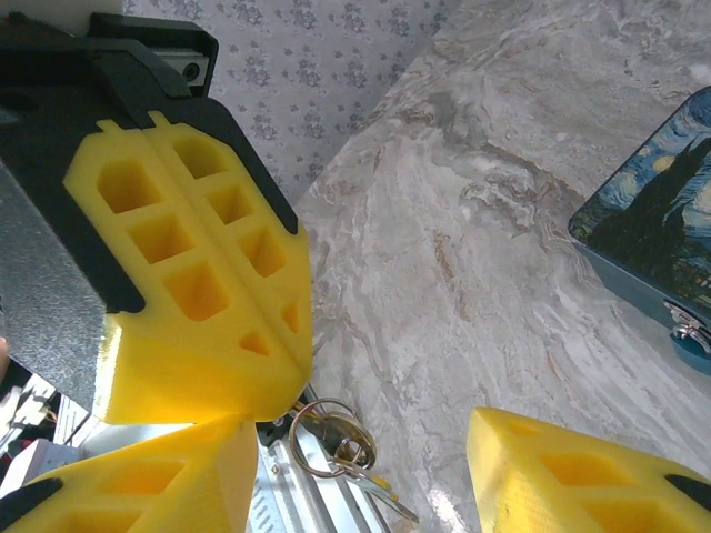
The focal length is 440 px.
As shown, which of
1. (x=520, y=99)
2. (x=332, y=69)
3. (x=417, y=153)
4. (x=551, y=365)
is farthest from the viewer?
(x=332, y=69)

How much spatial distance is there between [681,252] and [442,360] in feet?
0.674

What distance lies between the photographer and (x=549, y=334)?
1.097ft

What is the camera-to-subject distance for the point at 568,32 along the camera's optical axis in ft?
1.617

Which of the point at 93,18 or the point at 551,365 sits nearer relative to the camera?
the point at 93,18

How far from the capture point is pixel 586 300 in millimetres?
328

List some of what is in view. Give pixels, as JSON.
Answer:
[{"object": "key ring", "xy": [330, 442]}]

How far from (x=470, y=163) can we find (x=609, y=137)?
0.470ft

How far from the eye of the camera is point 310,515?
39.5cm

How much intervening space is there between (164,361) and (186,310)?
0.011 m

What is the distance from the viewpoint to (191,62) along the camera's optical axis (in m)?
0.124

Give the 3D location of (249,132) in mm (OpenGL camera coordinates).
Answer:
(-179, 224, -720)

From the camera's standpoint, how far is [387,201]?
22.01 inches

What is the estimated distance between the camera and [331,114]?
76.7cm

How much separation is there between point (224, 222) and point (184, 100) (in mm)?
29

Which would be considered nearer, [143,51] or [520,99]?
[143,51]

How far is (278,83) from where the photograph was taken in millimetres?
705

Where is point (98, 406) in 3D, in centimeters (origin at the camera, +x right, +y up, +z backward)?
(-5.0, -2.7, -8.3)
